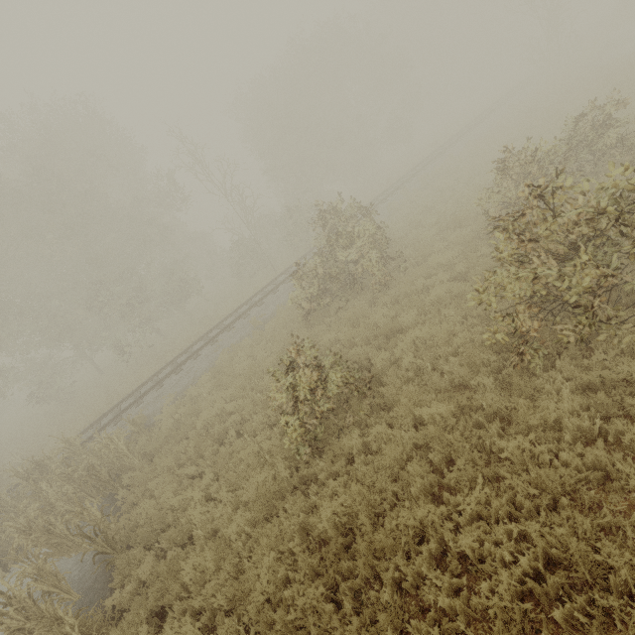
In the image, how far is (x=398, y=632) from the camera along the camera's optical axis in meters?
3.80

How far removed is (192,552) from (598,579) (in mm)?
6363

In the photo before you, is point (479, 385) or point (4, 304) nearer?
point (479, 385)

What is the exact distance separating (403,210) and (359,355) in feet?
40.2

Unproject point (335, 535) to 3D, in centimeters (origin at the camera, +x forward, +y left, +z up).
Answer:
(495, -29, -339)

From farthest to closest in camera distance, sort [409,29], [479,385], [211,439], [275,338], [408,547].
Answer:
[409,29] > [275,338] > [211,439] > [479,385] > [408,547]

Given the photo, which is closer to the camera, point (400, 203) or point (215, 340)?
point (215, 340)

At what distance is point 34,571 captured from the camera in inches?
311

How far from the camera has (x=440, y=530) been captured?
4449 mm

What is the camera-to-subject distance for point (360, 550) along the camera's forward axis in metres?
4.39

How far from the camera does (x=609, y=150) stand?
9562 mm

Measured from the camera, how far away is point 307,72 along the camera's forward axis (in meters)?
30.2

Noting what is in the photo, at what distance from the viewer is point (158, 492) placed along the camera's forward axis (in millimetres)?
8562

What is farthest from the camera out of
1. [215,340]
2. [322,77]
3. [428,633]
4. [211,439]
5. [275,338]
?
[322,77]

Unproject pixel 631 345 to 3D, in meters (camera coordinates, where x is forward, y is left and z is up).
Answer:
(5.04, -4.98, -0.45)

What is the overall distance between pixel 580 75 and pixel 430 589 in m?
31.7

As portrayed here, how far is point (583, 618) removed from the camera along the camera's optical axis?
3342mm

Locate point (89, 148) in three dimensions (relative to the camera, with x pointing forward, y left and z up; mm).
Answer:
(25219, 18087, 13437)

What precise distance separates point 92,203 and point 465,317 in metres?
22.6

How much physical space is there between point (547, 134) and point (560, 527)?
19.0 meters

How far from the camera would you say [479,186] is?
14117mm

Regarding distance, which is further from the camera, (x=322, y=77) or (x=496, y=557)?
(x=322, y=77)
